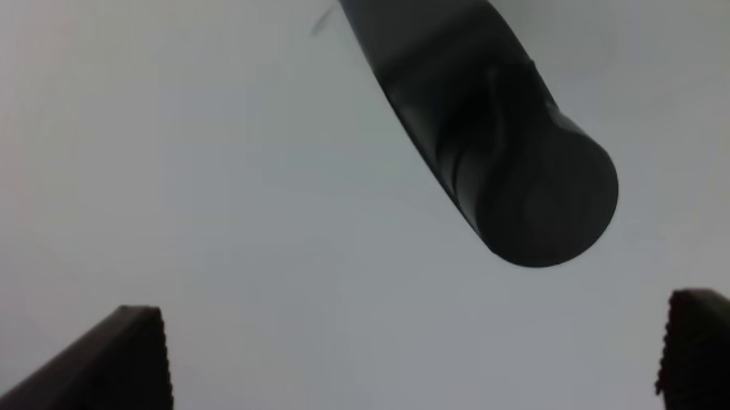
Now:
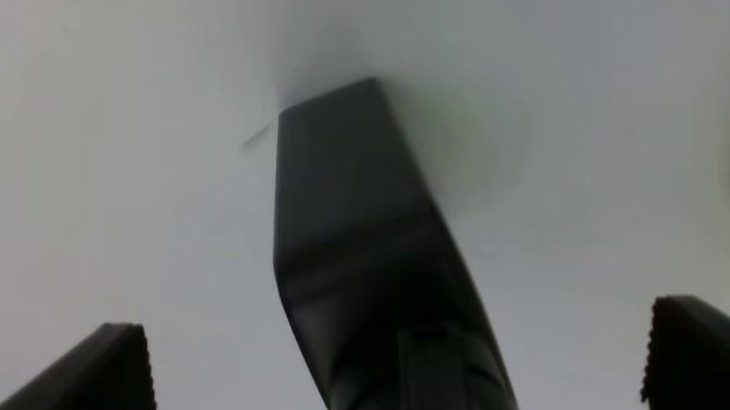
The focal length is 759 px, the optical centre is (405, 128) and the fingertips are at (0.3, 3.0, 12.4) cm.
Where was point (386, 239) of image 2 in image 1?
[460, 45]
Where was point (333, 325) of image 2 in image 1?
[431, 115]
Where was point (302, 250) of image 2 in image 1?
[396, 62]
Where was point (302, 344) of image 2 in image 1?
[411, 135]
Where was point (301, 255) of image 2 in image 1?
[396, 67]
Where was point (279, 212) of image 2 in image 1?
[368, 51]
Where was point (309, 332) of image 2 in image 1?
[414, 124]
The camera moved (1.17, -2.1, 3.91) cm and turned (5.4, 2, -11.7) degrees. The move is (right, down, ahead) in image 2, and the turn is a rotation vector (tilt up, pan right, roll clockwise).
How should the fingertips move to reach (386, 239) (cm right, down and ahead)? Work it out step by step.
In image 1: (460, 45)
Lens distortion: small
Without the rotation = (460, 45) rotated by (-5.4, -2, 11.7) degrees = (442, 127)
Parallax in y = 127 - 239 = -112 px
Pixels from centre = 127 - 128 = -1 px
Depth = (focal length × move down - pixels from centre × move ahead) / parallax = (759 × (-2.1) - (-1) × 3.91) / (-112) = (-1593.9 - (-3.91)) / (-112) = -1589.99 / (-112) = 14.2 cm
Right of the camera = (x - centre x) × depth / focal length = (386 - 405) × 14.2 / 759 = -0.4 cm
Down from the camera = (y - centre y) × depth / focal length = (239 - 128) × 14.2 / 759 = 2.1 cm
From the fingertips = (right, down, depth) - fingertips = (-0.4, 2.1, 14.2) - (0.3, 3.0, 12.4) = (-0.7, -0.9, 1.8) cm
Between the fingers? no
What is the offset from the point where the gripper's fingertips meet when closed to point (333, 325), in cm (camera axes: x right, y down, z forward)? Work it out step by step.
In image 1: (431, 115)
Lens distortion: small
Without the rotation = (431, 115) rotated by (-5.4, -2, 11.7) degrees = (400, 189)
Parallax in y = 189 - 325 = -136 px
Pixels from centre = 189 - 128 = 61 px
Depth = (focal length × move down - pixels from centre × move ahead) / parallax = (759 × (-2.1) - 61 × 3.91) / (-136) = (-1593.9 - 238.51) / (-136) = -1832.41 / (-136) = 13.5 cm
Right of the camera = (x - centre x) × depth / focal length = (333 - 405) × 13.5 / 759 = -1.3 cm
Down from the camera = (y - centre y) × depth / focal length = (325 - 128) × 13.5 / 759 = 3.5 cm
From the fingertips = (right, down, depth) - fingertips = (-1.3, 3.5, 13.5) - (0.3, 3.0, 12.4) = (-1.6, 0.5, 1.1) cm
Between the fingers? maybe
